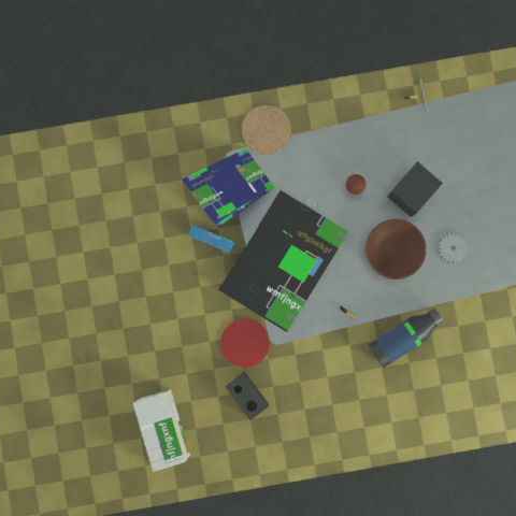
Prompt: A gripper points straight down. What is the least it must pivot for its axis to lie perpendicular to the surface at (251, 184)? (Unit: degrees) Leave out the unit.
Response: 37

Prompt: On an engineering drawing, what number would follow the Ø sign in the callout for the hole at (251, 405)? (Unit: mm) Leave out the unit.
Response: 19

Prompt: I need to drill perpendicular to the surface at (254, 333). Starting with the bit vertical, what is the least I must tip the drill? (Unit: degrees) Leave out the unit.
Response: 0

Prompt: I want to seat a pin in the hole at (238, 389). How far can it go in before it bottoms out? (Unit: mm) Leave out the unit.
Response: 21

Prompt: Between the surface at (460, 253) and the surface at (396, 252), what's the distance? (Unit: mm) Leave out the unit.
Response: 112

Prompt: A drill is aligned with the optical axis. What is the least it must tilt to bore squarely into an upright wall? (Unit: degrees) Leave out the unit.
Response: 85

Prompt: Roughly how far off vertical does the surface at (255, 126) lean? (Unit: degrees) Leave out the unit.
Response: 90

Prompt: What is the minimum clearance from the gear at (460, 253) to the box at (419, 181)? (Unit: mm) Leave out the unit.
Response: 64

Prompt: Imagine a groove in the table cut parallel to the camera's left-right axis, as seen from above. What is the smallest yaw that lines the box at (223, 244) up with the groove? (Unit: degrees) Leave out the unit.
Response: 23

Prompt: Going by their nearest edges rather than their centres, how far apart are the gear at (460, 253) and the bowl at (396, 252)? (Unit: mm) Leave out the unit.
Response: 31

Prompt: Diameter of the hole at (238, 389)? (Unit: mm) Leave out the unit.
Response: 14

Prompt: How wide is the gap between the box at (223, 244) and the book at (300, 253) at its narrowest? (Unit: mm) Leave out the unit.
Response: 17

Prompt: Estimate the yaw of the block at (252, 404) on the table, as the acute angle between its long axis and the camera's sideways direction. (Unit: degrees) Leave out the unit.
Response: 53

